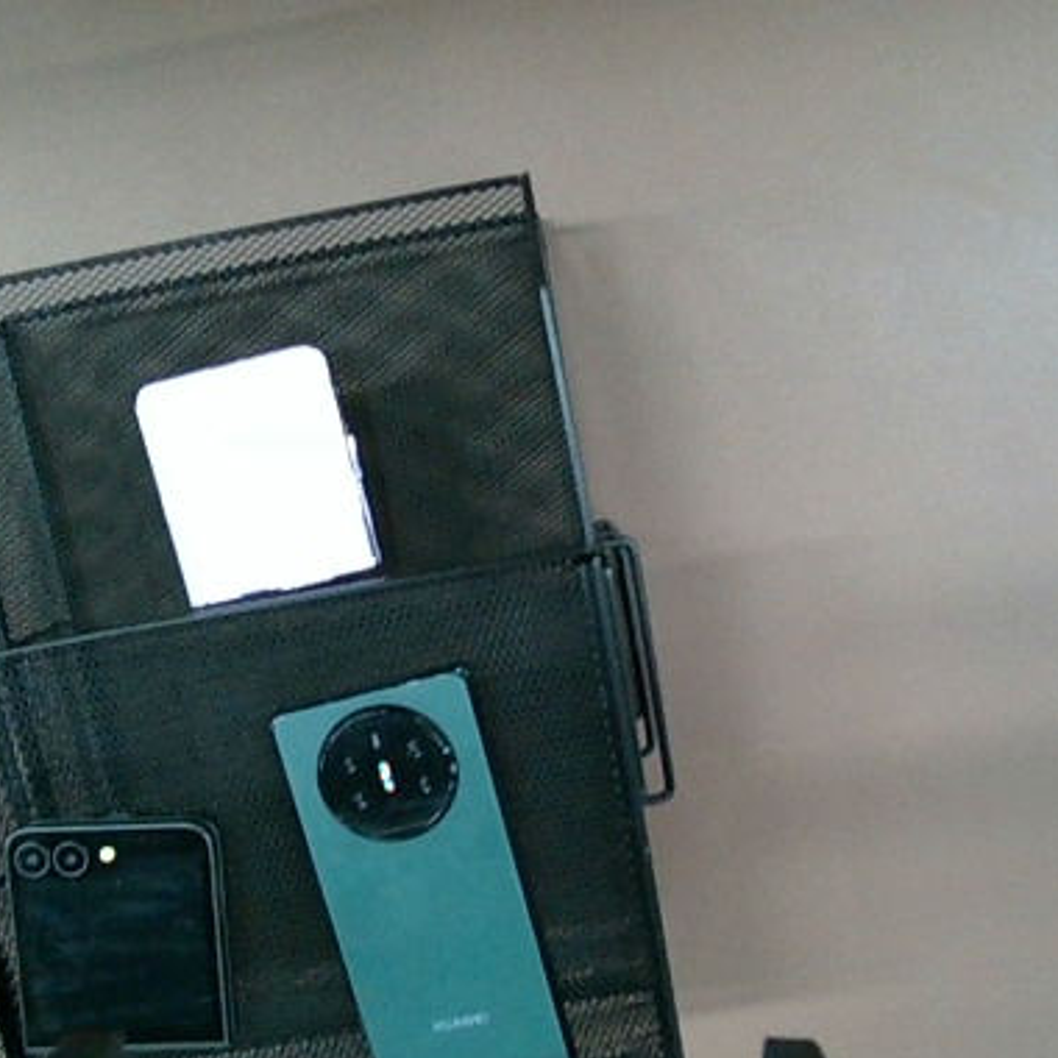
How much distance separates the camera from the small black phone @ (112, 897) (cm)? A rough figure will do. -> 37 cm
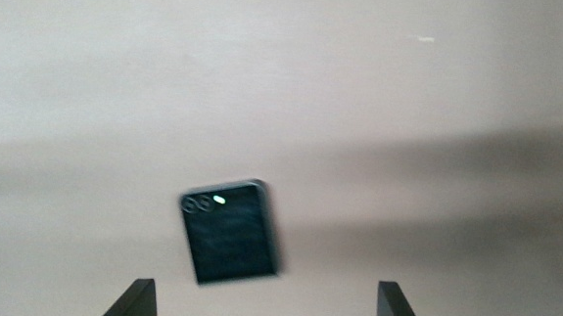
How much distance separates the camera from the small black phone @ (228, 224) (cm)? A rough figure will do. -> 32 cm
